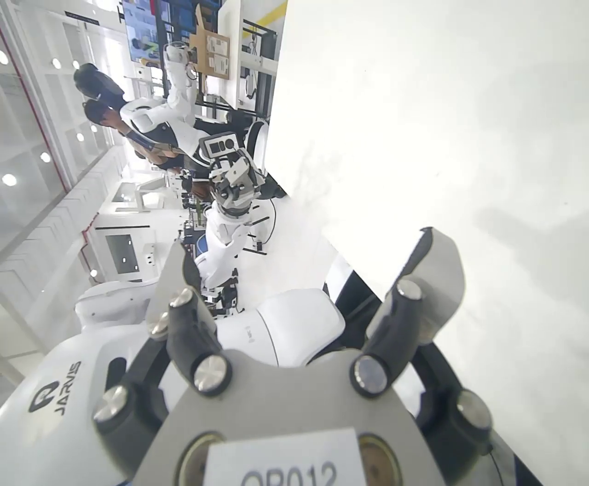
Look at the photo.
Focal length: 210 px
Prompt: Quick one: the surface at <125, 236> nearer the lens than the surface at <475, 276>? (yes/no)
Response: no

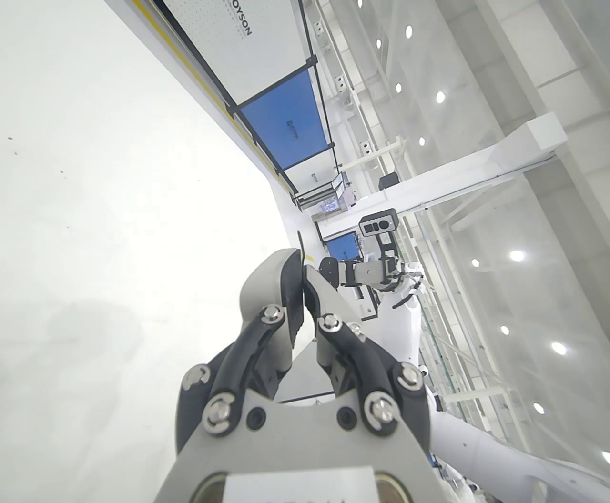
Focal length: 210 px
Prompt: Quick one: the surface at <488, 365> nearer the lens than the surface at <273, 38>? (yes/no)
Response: no

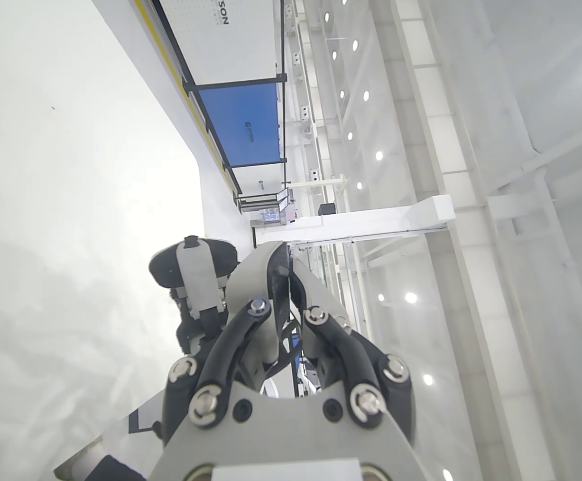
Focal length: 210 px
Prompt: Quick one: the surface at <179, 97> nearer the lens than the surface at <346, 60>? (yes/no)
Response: yes

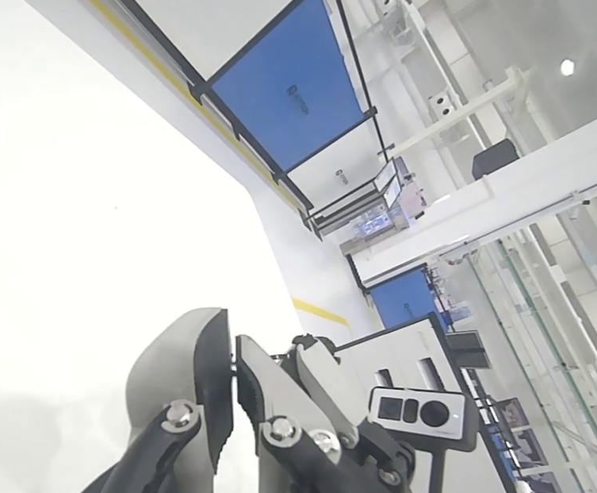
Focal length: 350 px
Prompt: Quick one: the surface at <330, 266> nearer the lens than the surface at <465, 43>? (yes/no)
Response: yes

